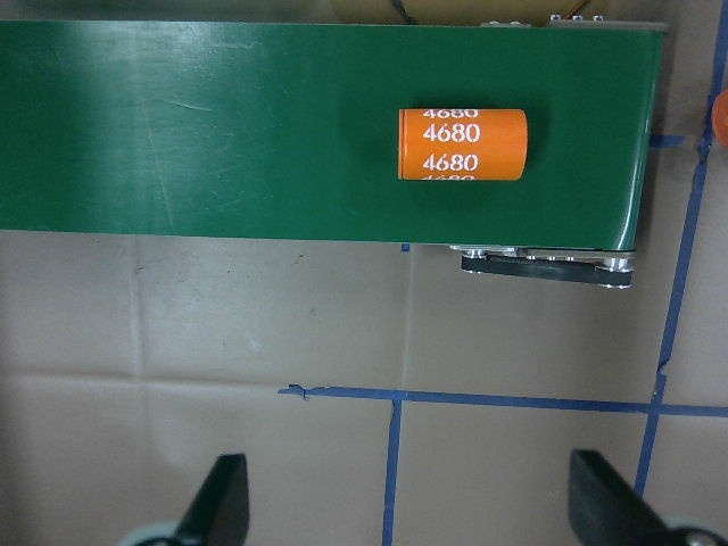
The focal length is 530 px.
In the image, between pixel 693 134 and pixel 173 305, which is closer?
pixel 693 134

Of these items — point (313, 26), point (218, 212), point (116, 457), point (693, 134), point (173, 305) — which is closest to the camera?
point (313, 26)

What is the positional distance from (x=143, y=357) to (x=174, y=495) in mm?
152

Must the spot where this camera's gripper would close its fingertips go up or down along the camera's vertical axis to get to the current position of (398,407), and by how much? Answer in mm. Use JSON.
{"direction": "down", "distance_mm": 71}

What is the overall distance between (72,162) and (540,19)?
0.372 meters

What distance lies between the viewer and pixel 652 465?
19.86 inches

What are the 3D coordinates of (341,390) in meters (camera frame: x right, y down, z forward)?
(-0.027, 0.115, 0.498)

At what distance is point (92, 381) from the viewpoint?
0.505 m

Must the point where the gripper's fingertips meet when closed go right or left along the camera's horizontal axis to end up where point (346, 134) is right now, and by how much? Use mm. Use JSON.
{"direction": "left", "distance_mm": 28}

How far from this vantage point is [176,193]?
0.384m

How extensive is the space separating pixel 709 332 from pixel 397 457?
30.8cm

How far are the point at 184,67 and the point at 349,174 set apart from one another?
0.442 feet

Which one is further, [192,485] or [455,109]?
[192,485]

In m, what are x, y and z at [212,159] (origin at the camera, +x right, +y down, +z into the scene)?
(-0.114, -0.079, 0.378)

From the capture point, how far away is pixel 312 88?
14.31 inches

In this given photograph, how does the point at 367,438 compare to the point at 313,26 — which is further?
the point at 367,438

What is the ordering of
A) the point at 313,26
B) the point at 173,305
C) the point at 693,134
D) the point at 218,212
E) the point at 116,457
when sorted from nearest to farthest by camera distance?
the point at 313,26, the point at 218,212, the point at 693,134, the point at 173,305, the point at 116,457

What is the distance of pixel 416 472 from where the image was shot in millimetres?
516

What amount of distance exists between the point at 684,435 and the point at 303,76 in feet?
1.537

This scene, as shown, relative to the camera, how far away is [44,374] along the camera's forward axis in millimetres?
505

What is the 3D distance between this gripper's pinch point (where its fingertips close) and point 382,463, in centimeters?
37.8

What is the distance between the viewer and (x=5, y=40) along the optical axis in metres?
0.361

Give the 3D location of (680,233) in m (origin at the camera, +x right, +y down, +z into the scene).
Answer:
(0.265, -0.031, 0.449)

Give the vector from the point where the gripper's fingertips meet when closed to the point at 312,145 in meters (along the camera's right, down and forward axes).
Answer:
(-0.052, -0.148, 0.213)

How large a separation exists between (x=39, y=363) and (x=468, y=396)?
16.16 inches

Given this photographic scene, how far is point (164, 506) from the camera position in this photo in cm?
53.8

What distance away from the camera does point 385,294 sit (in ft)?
1.550
